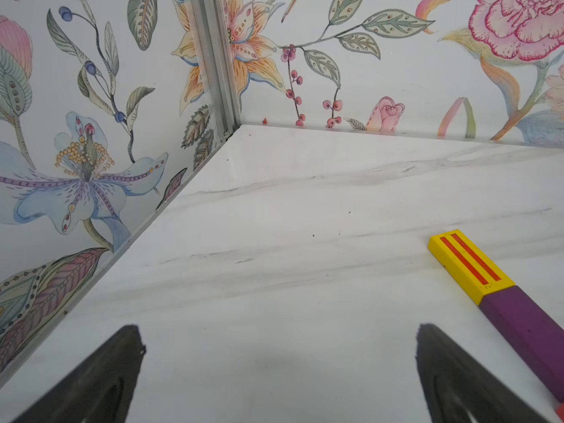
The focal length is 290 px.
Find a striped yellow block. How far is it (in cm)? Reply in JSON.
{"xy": [474, 271], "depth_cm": 21.7}
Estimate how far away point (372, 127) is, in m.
0.475
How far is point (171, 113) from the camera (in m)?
0.421
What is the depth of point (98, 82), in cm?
31.0
